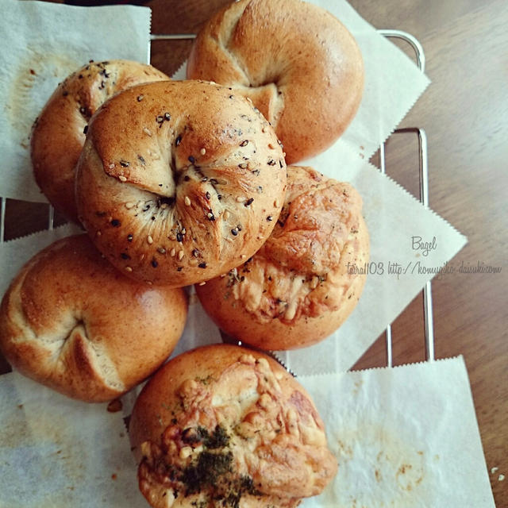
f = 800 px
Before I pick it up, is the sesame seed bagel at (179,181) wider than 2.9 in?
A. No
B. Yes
B
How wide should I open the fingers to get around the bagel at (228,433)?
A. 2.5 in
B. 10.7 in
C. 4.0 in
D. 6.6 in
C
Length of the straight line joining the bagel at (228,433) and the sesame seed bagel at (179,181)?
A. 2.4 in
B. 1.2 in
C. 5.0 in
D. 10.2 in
C
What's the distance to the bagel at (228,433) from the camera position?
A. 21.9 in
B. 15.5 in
B
